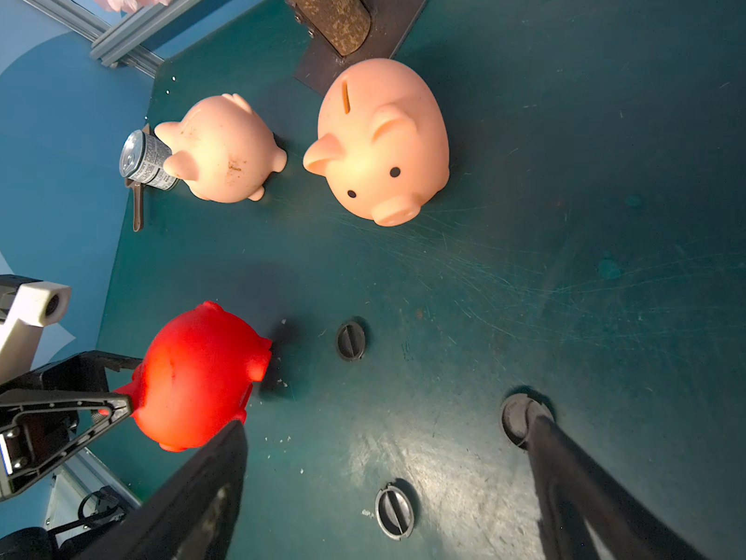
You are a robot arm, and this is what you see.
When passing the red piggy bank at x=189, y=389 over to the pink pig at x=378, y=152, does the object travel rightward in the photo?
yes
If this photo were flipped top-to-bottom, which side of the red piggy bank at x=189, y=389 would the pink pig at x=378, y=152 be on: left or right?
right
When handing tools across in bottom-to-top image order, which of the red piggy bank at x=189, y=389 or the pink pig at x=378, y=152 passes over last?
the pink pig
